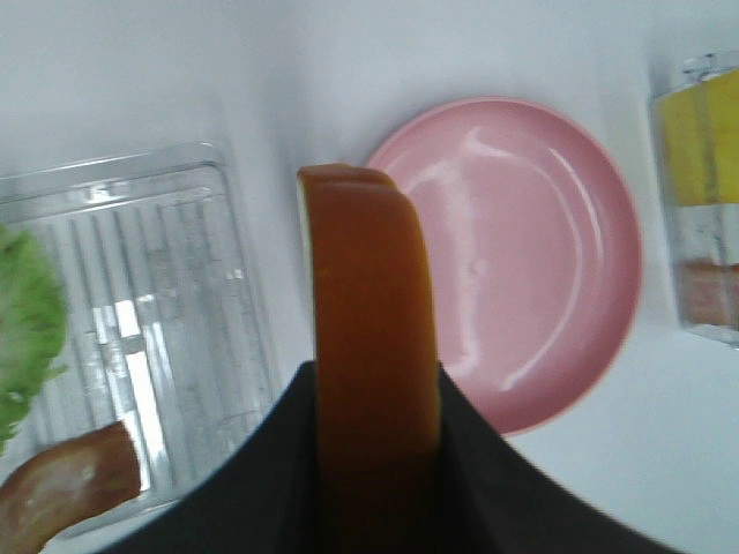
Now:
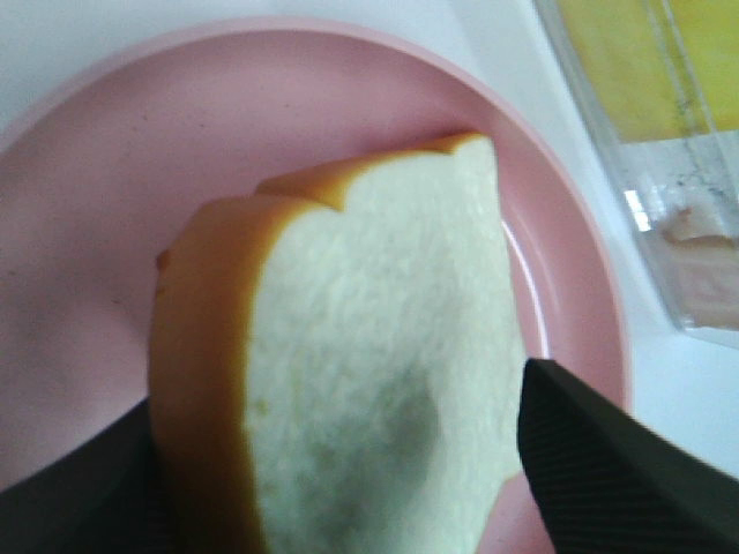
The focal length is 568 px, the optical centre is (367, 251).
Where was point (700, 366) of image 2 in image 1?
[694, 356]
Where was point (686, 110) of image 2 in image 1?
[704, 189]
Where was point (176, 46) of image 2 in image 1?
[478, 98]
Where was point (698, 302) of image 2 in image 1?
[696, 308]
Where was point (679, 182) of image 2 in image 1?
[697, 230]
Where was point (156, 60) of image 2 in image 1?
[469, 101]
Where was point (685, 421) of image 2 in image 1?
[674, 384]
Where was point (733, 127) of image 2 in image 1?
[724, 201]
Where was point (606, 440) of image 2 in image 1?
on the gripper
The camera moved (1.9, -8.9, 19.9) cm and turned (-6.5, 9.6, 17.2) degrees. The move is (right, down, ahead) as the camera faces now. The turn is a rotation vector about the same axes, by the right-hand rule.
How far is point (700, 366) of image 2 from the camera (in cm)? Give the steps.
In image 1: (694, 356)
Lens distortion: small
Without the rotation = (694, 356) rotated by (6.5, -9.6, -17.2) degrees = (583, 207)
Disparity in y = 207 - 366 = -159 px
Pixels from centre = 207 - 251 = -44 px
Depth = (focal length * move down - pixels from centre * move ahead) / disparity = (568 * (-8.9) - (-44) * 19.9) / (-159) = (-5055.2 - (-875.6)) / (-159) = -4179.6 / (-159) = 26.3 cm
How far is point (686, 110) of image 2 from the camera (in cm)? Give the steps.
In image 1: (704, 189)
Lens distortion: small
Without the rotation = (704, 189) rotated by (6.5, -9.6, -17.2) degrees = (554, 52)
Disparity in x = 554 - 686 = -132 px
Pixels from centre = 554 - 367 = 187 px
Depth = (focal length * move right - pixels from centre * move ahead) / disparity = (568 * 1.9 - 187 * 19.9) / (-132) = (1079.2 - 3721.3) / (-132) = -2642.1 / (-132) = 20.0 cm
